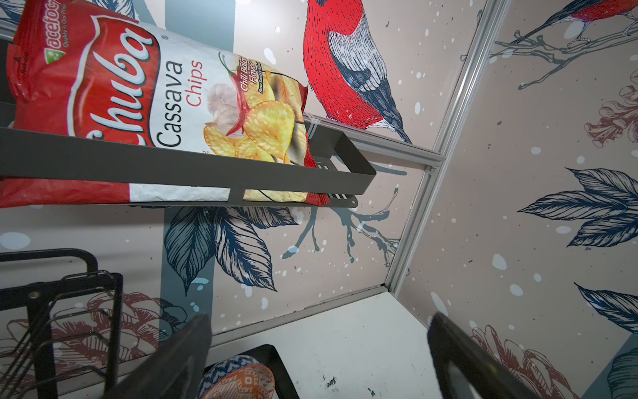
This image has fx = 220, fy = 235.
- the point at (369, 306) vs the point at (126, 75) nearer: point at (126, 75)
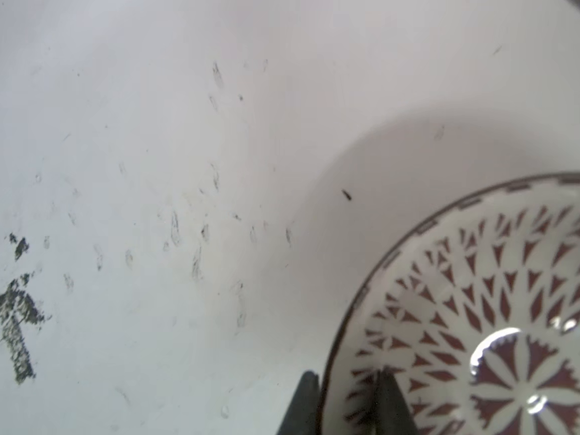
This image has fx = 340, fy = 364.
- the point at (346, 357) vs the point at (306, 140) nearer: point at (346, 357)
